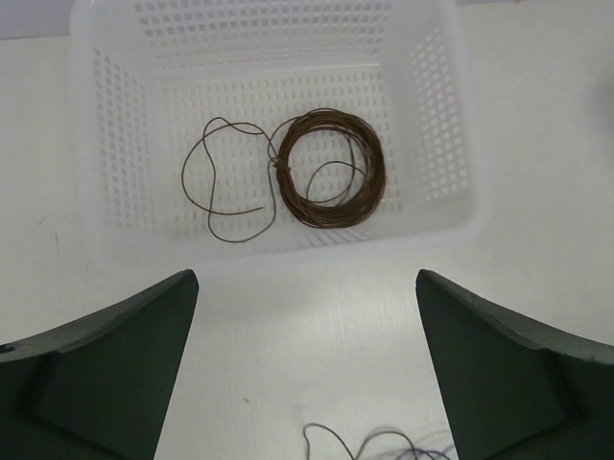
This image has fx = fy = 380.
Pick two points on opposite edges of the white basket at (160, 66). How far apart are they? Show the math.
Real size ≈ 35.1 cm
Edges: (74, 135), (475, 120)
Apparent size = √((475 − 74)² + (135 − 120)²) = 401 px
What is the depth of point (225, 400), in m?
0.39
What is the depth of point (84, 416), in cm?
7.7
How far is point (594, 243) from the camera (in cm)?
45.0
